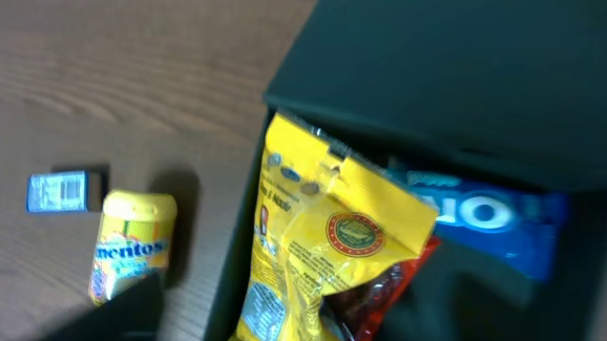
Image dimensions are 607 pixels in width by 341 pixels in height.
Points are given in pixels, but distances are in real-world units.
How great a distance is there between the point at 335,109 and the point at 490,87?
0.09 metres

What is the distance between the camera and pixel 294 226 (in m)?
0.19

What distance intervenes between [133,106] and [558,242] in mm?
375

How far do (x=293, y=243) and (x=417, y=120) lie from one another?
9.6cm

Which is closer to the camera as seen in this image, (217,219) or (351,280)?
(351,280)

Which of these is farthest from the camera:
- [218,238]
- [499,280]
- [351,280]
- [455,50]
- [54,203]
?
[54,203]

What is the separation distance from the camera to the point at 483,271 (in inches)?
9.46

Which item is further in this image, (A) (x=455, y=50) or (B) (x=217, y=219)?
(B) (x=217, y=219)

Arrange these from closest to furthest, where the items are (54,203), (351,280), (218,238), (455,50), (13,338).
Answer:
(351,280) → (455,50) → (218,238) → (54,203) → (13,338)

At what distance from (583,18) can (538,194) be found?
0.11 metres

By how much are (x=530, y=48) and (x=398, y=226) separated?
13.7 centimetres

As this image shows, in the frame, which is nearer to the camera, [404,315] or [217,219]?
[404,315]

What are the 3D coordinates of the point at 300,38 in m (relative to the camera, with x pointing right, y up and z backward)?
(-0.002, 0.092, -0.236)

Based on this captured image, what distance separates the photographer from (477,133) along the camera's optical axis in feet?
0.58

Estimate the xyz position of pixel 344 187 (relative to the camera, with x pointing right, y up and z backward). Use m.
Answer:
(0.023, -0.009, -0.193)

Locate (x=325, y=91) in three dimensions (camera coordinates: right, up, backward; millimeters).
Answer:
(13, 48, -207)

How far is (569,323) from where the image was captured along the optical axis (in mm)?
202

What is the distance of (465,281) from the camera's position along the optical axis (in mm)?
244

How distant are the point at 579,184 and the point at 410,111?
100mm

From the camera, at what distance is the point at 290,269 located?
18.7 centimetres

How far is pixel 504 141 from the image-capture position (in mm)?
173

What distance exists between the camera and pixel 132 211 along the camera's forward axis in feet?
0.88

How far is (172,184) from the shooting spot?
12.66 inches
